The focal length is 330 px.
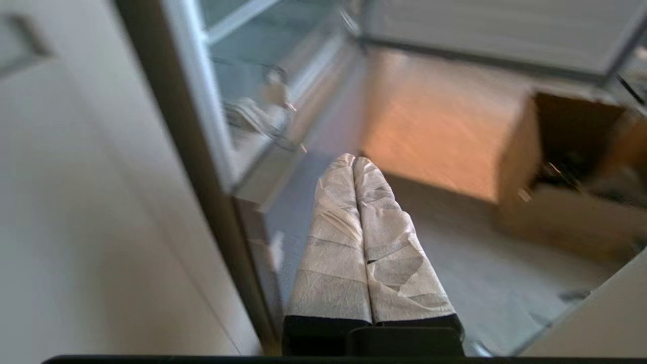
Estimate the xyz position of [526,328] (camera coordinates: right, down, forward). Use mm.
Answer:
(720, 507, 1145)

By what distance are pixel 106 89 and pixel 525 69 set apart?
82.5cm

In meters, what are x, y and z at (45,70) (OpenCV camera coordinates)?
(-0.201, -0.083, 0.234)

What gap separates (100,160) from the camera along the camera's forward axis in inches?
11.51

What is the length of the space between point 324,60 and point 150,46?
47.7 centimetres

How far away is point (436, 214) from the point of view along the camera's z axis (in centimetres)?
145.7

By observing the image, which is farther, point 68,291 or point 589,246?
point 589,246

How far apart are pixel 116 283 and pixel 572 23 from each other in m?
0.90

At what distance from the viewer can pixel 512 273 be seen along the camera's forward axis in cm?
127.8

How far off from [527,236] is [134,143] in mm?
1501

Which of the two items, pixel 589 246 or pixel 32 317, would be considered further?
pixel 589 246

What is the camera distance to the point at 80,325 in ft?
1.04

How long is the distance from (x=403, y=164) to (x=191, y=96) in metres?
1.40

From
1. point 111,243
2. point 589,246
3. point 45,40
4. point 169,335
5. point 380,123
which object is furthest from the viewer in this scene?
point 380,123

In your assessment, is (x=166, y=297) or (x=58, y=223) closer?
(x=58, y=223)

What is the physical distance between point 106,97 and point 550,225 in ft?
4.88

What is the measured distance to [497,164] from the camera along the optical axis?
164.8 centimetres

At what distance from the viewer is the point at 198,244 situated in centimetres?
48.0

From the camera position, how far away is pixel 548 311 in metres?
1.18

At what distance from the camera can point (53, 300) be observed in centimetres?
28.4

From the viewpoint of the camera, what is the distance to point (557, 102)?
1330 millimetres

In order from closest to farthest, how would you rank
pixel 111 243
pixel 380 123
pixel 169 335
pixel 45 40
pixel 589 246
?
pixel 45 40, pixel 111 243, pixel 169 335, pixel 589 246, pixel 380 123

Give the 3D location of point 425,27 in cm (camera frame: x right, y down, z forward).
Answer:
(23.3, -36.3, 74.7)
